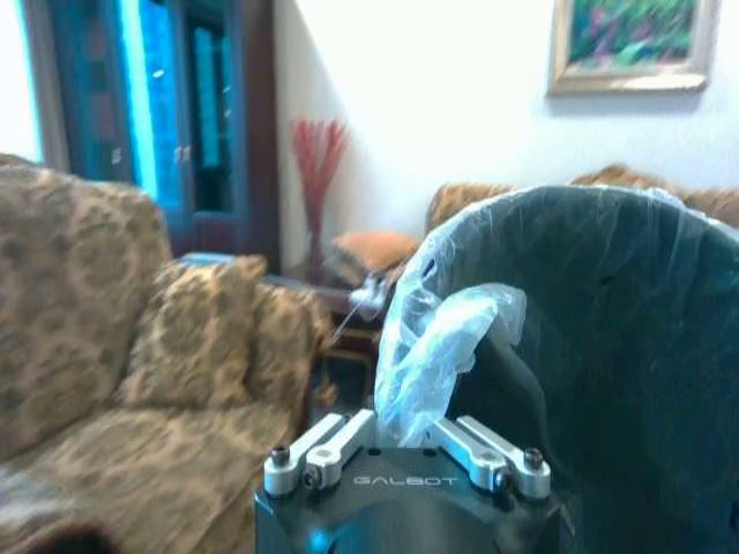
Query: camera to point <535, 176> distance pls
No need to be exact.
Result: Around 2.2m.
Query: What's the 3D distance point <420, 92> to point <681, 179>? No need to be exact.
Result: Straight line: 1.5m.
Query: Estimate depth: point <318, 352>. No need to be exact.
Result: Its depth is about 1.3m.
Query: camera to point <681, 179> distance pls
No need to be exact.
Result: I'd say 2.1m.
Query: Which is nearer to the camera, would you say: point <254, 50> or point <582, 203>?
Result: Point <582, 203>, by the look of it.
